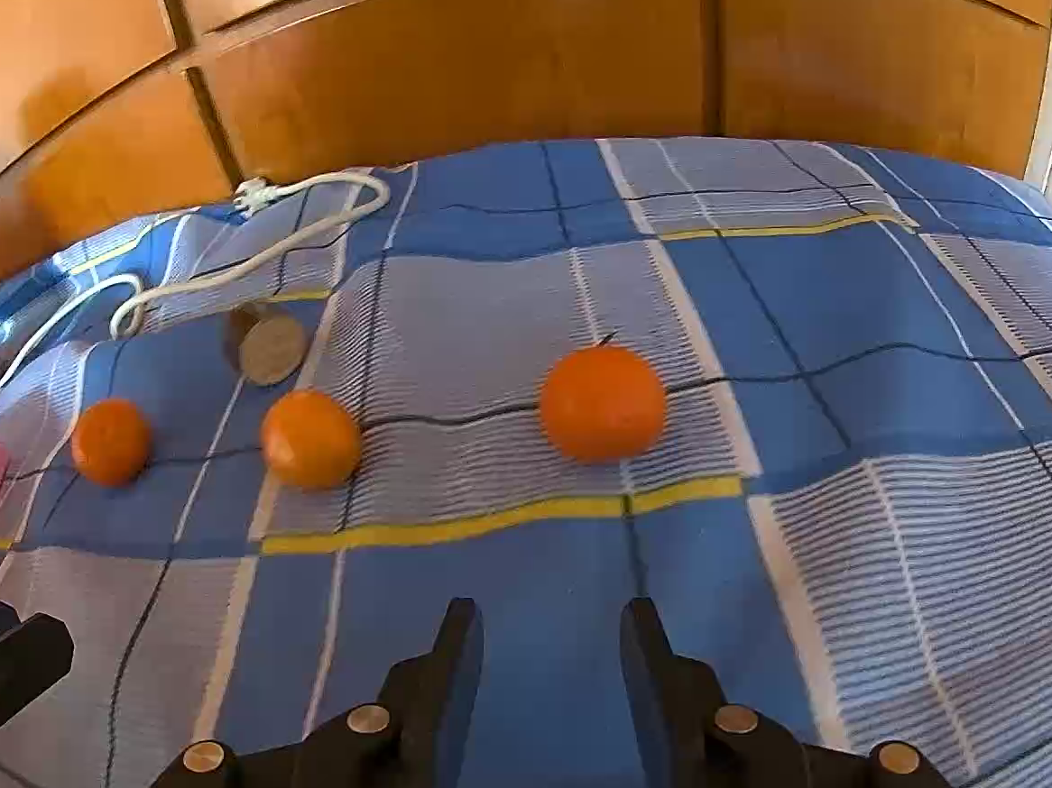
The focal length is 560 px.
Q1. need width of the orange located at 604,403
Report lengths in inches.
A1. ~1.5 inches

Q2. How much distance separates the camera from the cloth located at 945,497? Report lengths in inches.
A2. ~6.0 inches

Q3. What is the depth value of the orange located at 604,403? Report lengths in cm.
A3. ~16.1 centimetres

